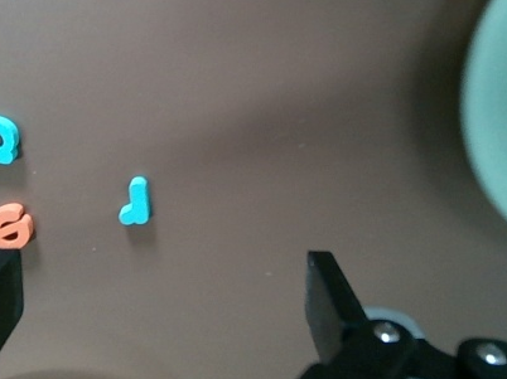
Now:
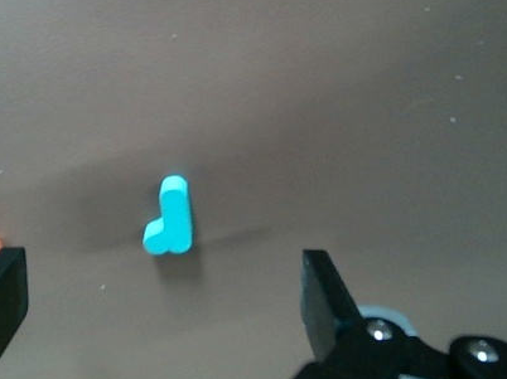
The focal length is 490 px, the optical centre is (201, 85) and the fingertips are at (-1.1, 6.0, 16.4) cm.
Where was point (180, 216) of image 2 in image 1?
[142, 200]
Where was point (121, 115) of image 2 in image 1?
[110, 138]
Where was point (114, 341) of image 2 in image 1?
[99, 285]
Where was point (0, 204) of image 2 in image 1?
[33, 193]
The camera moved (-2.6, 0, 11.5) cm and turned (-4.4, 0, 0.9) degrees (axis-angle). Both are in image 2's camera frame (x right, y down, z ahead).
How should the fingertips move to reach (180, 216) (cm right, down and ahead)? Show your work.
Same point in image 1: (142, 200)
Lens distortion: small
Without the rotation = (142, 200) rotated by (4.4, 0, -0.9) degrees = (144, 162)
Disparity in y = 162 - 216 = -54 px
Pixels from centre = 162 - 85 = 77 px
Depth = (focal length * move down - pixels from centre * move ahead) / disparity = (490 * 0 - 77 * 11.5) / (-54) = (0 - 885.5) / (-54) = -885.5 / (-54) = 16.4 cm
Right of the camera = (x - centre x) * depth / focal length = (180 - 201) * 16.4 / 490 = -0.7 cm
Down from the camera = (y - centre y) * depth / focal length = (216 - 85) * 16.4 / 490 = 4.4 cm
From the fingertips = (right, down, depth) - fingertips = (-0.7, 4.4, 16.4) - (-1.1, 6.0, 16.4) = (0.4, -1.6, 0.0) cm
If I closed now, would that point be between the fingertips? maybe
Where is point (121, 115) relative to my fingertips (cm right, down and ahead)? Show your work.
Same point in image 1: (110, 138)
Lens distortion: small
Without the rotation = (110, 138) rotated by (4.4, 0, -0.9) degrees = (111, 102)
Disparity in y = 102 - 115 = -13 px
Pixels from centre = 102 - 85 = 17 px
Depth = (focal length * move down - pixels from centre * move ahead) / disparity = (490 * 0 - 17 * 11.5) / (-13) = (0 - 195.5) / (-13) = -195.5 / (-13) = 15.0 cm
Right of the camera = (x - centre x) * depth / focal length = (121 - 201) * 15.0 / 490 = -2.4 cm
Down from the camera = (y - centre y) * depth / focal length = (115 - 85) * 15.0 / 490 = 0.9 cm
From the fingertips = (right, down, depth) - fingertips = (-2.4, 0.9, 15.0) - (-1.1, 6.0, 16.4) = (-1.3, -5.1, -1.4) cm
If I closed now, would that point be between the fingertips? no
